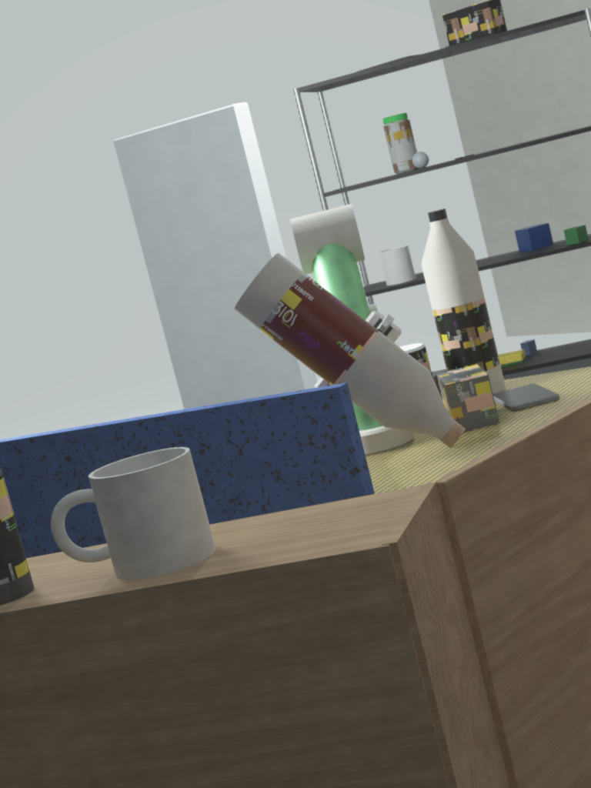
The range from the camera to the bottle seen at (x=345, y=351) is 1.77 m.
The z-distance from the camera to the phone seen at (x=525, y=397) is 2.28 m.
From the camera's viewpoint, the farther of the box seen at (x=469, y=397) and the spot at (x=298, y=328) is the box seen at (x=469, y=397).
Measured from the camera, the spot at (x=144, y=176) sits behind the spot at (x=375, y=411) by 2.37 m.
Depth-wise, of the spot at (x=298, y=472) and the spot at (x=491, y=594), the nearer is the spot at (x=491, y=594).
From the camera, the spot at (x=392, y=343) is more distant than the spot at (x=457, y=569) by 0.64 m.
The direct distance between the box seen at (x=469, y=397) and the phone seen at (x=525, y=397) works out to 0.15 m.
